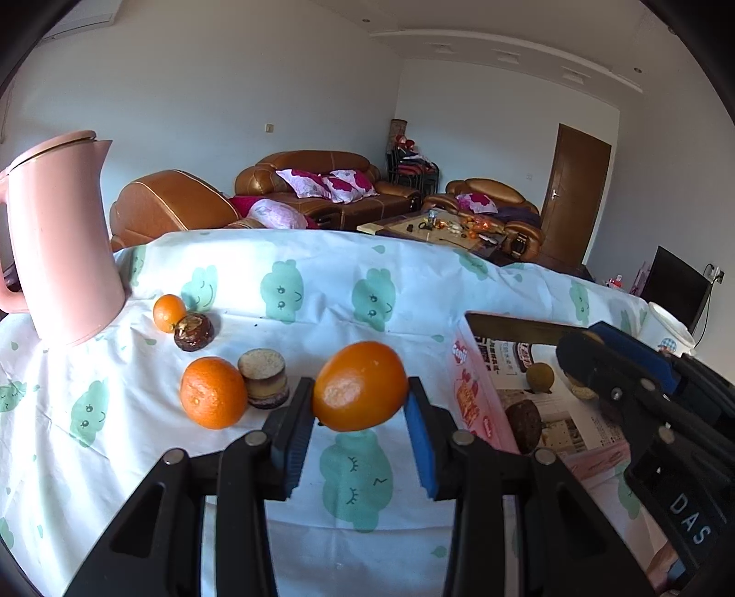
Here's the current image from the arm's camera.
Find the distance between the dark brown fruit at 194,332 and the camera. 20.9 centimeters.
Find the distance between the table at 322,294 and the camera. 27.5 centimeters.
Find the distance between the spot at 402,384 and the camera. 10.3 centimeters.
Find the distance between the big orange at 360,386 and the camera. 9.8 centimeters.
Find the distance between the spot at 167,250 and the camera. 26.6 centimeters.
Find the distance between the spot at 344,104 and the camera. 282.4 centimeters.
